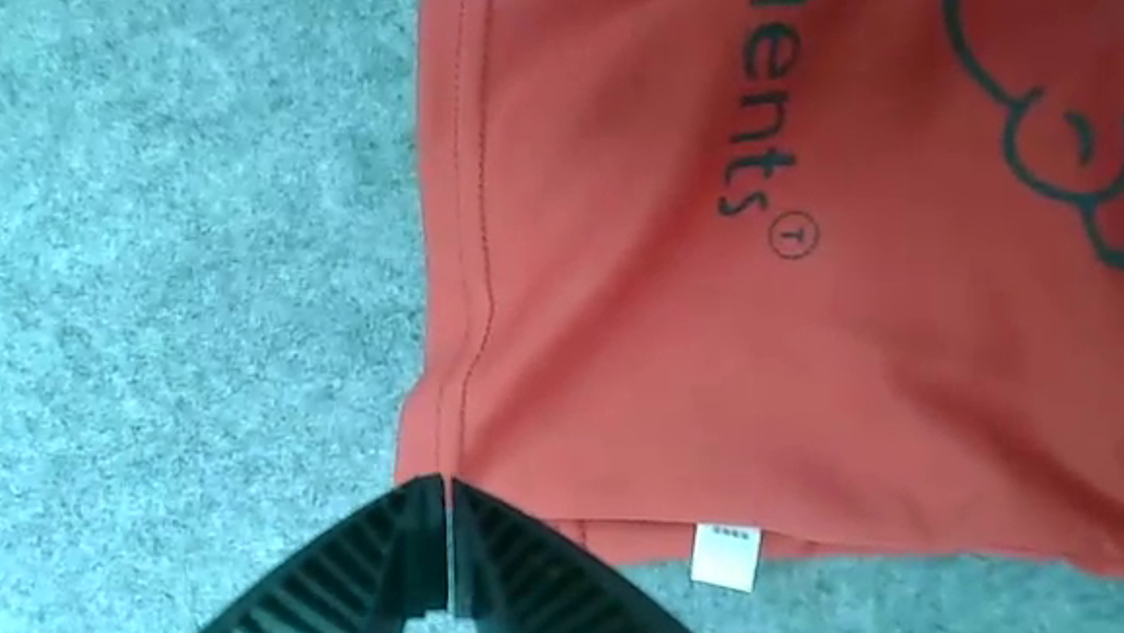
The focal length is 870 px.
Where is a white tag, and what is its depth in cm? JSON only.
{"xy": [725, 558], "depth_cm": 21.7}
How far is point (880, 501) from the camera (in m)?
0.195
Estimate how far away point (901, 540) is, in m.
0.197
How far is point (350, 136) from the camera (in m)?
0.225
